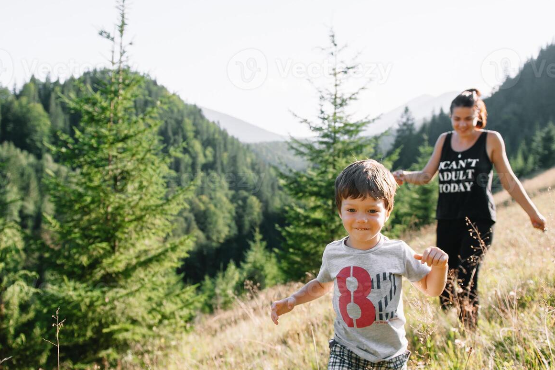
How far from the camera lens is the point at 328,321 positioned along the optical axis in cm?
372

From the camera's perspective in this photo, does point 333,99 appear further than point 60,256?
Yes

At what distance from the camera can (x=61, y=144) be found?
8.21 m

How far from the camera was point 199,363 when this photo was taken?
413cm

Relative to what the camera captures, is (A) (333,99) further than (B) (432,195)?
No

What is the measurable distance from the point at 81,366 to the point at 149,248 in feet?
8.28

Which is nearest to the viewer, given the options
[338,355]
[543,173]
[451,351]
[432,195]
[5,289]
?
[338,355]

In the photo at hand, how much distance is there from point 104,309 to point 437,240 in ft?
21.0

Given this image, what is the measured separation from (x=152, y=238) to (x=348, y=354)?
7.19 meters

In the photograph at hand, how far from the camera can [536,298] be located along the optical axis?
8.93ft

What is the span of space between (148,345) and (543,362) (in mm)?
7139

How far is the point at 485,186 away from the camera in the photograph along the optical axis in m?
2.84

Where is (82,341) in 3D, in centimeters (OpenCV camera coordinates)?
(-390, 314, 713)

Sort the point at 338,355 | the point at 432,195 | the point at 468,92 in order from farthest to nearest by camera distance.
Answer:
the point at 432,195 > the point at 468,92 > the point at 338,355

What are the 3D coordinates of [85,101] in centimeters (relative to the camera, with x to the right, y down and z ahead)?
(-405, -176, 765)

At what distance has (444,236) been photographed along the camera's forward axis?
9.96ft

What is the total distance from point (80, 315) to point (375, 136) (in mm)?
8280

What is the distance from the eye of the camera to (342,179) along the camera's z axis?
167 centimetres

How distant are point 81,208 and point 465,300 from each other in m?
7.32

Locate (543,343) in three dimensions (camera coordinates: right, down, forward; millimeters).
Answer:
(1573, 935, 2073)

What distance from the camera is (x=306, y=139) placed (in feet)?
33.1

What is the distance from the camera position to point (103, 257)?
745 centimetres

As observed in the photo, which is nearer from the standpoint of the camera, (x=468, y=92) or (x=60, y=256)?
(x=468, y=92)
